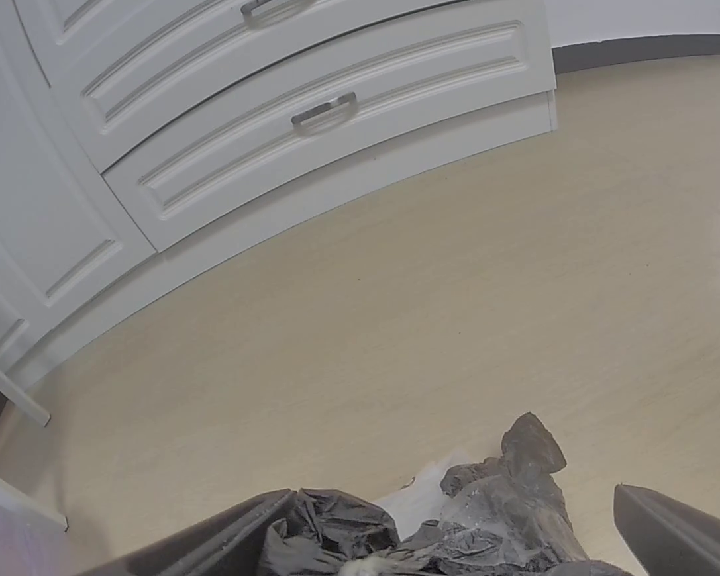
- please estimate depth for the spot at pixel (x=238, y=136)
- 0.549 m
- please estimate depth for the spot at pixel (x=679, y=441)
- 0.138 m
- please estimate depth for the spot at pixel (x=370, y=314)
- 0.368 m
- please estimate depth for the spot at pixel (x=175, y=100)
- 0.500 m
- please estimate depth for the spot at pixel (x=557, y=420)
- 0.194 m
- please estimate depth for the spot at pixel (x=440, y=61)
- 0.489 m
